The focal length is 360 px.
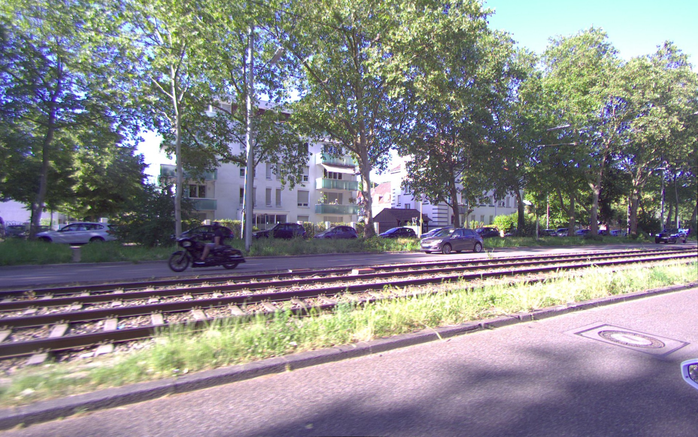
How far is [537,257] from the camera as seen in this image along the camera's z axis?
57.5 feet

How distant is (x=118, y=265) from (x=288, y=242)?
31.6 feet

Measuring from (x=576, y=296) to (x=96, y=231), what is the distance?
24159mm

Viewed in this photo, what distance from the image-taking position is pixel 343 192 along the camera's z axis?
45.7 meters

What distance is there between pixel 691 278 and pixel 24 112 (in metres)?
27.2

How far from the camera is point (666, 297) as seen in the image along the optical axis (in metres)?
7.46

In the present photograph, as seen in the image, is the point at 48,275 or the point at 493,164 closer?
the point at 48,275

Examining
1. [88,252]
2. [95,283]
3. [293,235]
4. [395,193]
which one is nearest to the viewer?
[95,283]

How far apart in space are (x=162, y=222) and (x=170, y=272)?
30.7ft

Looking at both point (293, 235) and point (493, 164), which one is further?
point (493, 164)

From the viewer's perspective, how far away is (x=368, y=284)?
962 centimetres

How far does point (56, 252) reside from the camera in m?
15.3

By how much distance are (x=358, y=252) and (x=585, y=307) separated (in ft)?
49.0

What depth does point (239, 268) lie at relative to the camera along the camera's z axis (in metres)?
12.3

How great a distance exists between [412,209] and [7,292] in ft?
163

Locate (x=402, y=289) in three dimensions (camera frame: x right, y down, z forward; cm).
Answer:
(130, 165, 906)

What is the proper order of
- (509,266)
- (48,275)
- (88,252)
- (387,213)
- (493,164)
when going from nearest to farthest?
(48,275)
(509,266)
(88,252)
(493,164)
(387,213)

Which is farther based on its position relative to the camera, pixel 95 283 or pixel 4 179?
pixel 4 179

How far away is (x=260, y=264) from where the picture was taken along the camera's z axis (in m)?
14.1

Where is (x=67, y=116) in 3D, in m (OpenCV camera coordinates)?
(-15.27, -5.37, 19.22)

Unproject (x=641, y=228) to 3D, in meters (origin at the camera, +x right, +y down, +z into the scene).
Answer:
(41.73, 0.98, 51.48)

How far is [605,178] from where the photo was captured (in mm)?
46322

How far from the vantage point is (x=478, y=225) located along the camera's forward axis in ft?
174
